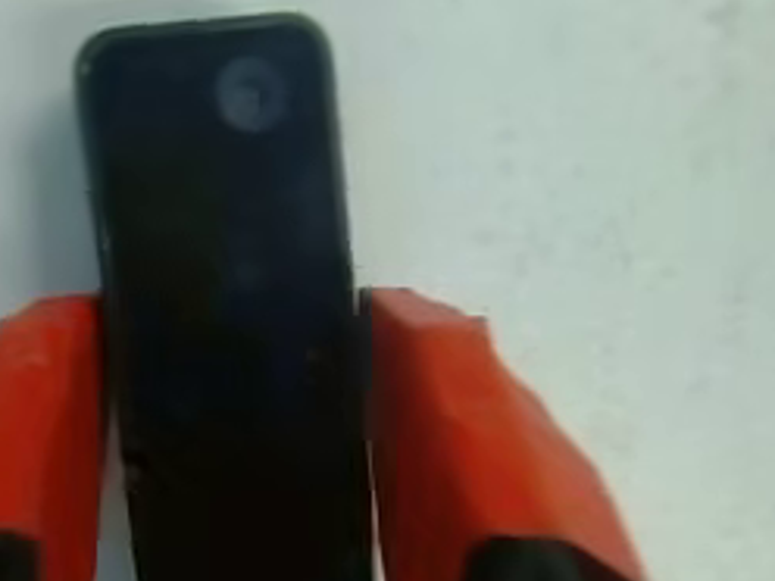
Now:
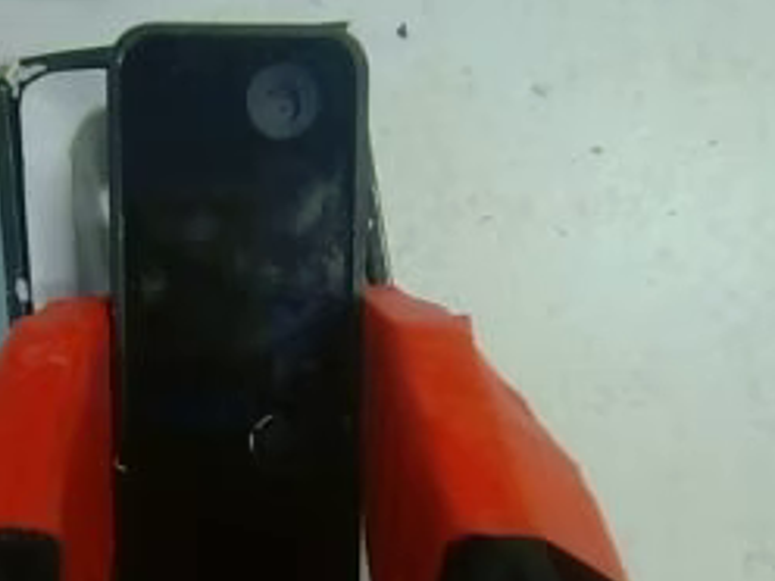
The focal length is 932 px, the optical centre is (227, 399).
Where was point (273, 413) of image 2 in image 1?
moved
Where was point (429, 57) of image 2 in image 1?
out of view
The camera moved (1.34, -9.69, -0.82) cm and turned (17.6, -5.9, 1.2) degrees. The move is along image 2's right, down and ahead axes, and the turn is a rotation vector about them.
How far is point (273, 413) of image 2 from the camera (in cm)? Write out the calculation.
In image 1: it moved, so can't triangulate
Depth ≈ 11.4 cm
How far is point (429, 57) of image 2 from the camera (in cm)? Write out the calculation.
In image 1: out of view, so can't triangulate
Depth ≈ 14.4 cm
